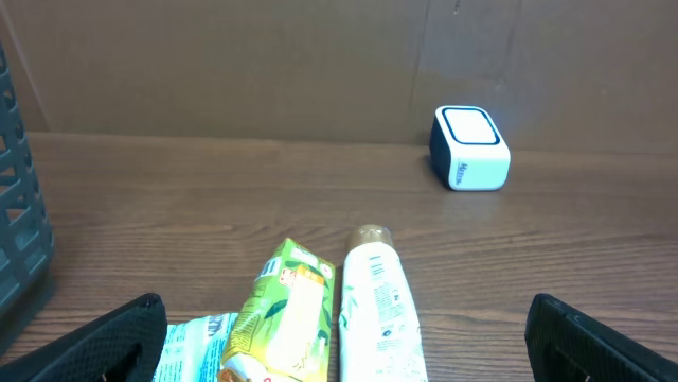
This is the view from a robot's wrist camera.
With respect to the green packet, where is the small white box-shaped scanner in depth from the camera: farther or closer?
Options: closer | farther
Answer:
farther
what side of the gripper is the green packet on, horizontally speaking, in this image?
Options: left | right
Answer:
left
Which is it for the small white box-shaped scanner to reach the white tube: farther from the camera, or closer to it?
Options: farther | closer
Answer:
closer
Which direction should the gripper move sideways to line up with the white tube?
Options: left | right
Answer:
right
